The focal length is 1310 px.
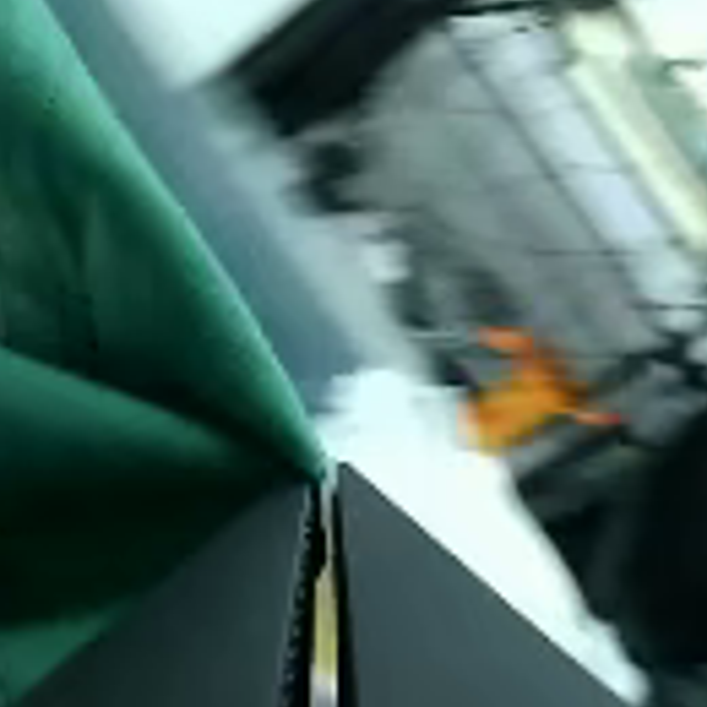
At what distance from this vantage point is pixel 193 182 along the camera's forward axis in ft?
3.50

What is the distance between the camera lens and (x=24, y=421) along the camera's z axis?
0.480ft

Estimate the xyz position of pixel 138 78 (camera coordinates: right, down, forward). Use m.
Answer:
(-0.179, -0.229, 1.080)

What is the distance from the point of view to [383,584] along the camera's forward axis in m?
0.13

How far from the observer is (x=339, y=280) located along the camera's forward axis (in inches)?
46.59

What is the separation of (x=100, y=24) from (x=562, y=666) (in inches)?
40.42

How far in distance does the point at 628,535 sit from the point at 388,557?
1.56 meters

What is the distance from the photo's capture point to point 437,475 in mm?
989

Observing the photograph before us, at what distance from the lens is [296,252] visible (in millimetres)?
1144

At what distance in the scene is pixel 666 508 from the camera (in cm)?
163.8

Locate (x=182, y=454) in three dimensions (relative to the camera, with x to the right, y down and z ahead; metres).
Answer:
(-0.019, 0.011, 0.145)

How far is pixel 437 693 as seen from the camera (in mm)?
114

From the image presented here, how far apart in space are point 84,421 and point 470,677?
0.178ft

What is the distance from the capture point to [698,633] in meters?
1.61

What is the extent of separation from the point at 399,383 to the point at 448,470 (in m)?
0.09

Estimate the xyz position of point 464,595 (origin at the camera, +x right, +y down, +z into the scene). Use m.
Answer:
(0.011, 0.024, 0.130)
